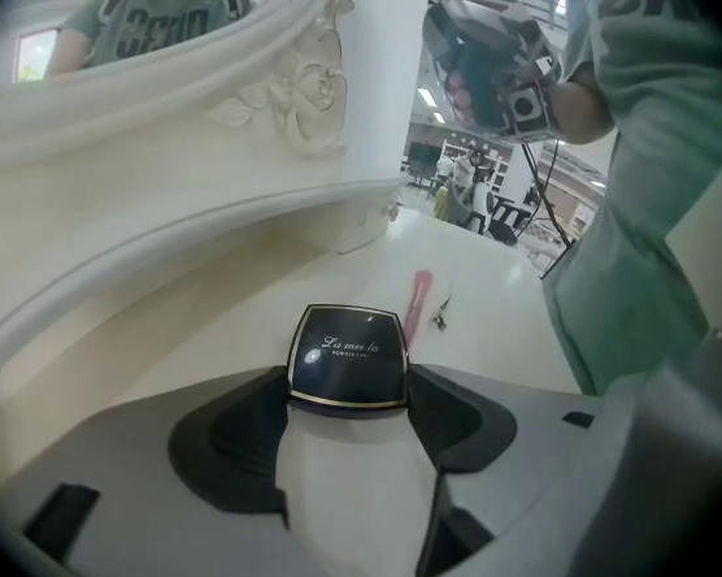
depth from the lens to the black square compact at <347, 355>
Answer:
Its depth is about 9 centimetres.
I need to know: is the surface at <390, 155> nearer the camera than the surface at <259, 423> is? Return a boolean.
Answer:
False
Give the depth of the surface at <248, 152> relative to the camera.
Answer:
Its depth is about 16 centimetres.
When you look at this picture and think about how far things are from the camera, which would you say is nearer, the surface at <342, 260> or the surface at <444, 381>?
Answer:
The surface at <444, 381>, by the look of it.
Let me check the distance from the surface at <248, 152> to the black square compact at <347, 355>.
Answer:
roughly 22 centimetres
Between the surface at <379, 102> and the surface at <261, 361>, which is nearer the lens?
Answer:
The surface at <261, 361>, by the look of it.
